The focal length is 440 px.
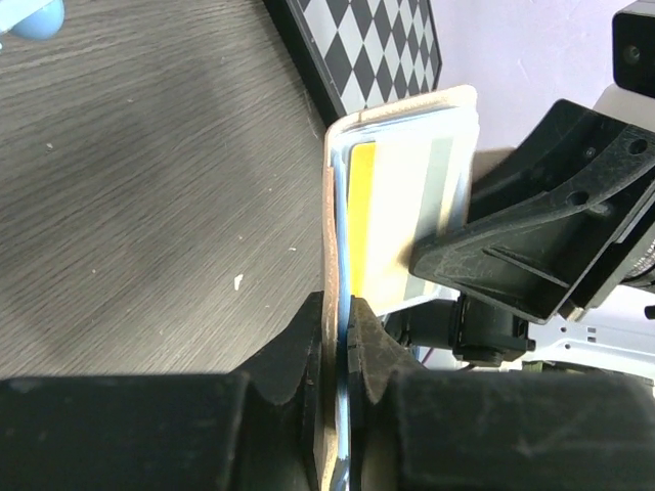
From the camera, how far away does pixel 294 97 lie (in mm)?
326

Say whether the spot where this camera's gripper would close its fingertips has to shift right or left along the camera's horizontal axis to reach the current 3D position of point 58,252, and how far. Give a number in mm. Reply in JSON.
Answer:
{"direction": "left", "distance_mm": 108}

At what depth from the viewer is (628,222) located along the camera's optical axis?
193 millimetres

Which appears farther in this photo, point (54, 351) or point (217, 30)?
point (217, 30)

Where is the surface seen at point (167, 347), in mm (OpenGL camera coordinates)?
(-82, -52, -227)

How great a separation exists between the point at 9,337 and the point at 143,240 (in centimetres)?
6.8

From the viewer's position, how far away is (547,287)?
0.21 meters

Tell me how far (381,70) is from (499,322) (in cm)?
29.5

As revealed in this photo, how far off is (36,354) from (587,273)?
0.799 feet

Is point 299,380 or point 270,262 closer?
point 299,380

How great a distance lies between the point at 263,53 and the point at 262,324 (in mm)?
180

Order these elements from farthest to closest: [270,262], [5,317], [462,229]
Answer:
[270,262]
[462,229]
[5,317]

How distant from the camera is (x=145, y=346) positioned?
21.5cm

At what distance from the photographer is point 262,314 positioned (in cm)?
30.1

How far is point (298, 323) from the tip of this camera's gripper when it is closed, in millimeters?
39

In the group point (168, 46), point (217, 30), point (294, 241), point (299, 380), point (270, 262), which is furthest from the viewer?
point (294, 241)

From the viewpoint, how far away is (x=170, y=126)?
0.22 m

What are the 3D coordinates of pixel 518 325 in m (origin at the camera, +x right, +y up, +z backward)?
(0.210, -0.088, -0.477)

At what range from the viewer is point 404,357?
0.09m

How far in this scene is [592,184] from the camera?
7.57 inches

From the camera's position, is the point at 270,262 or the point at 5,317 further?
the point at 270,262

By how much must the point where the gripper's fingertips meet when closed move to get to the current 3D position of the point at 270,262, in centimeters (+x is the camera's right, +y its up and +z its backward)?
(-4.1, 0.7, -15.8)

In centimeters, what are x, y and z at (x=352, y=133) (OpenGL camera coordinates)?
(0.9, 4.0, -15.7)

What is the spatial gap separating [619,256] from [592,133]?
64mm

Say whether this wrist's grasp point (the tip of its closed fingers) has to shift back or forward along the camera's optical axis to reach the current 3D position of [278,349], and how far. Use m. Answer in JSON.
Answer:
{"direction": "back", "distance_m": 0.054}

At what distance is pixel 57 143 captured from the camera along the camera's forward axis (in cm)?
17.5

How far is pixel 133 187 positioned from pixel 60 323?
0.219 feet
